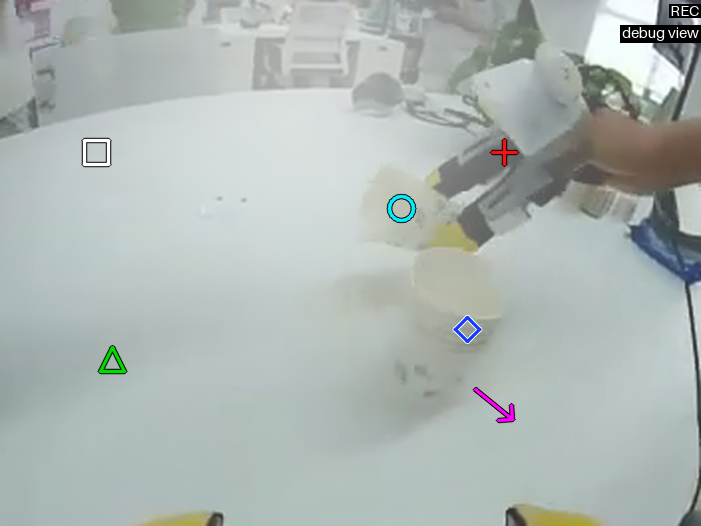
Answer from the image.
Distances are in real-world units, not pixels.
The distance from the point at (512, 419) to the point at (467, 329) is 13.1 centimetres.
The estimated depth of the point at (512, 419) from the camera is 32.5 centimetres.
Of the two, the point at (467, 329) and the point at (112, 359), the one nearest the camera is the point at (467, 329).
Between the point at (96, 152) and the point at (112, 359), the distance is 52.7 centimetres.
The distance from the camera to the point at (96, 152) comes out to 66.6 centimetres.
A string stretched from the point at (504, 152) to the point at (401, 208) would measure 11.0 centimetres.
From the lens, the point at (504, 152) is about 35.1 centimetres away.
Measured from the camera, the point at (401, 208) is 34.7 centimetres away.
